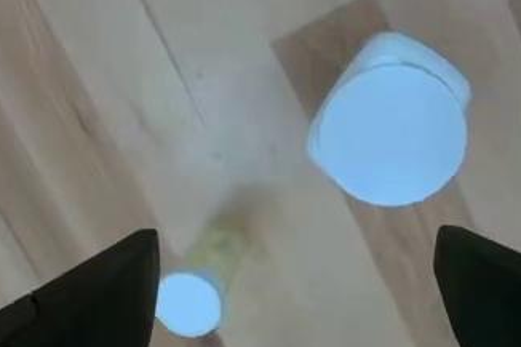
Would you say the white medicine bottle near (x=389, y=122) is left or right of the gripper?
right
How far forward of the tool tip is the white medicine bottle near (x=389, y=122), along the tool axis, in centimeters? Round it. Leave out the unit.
4
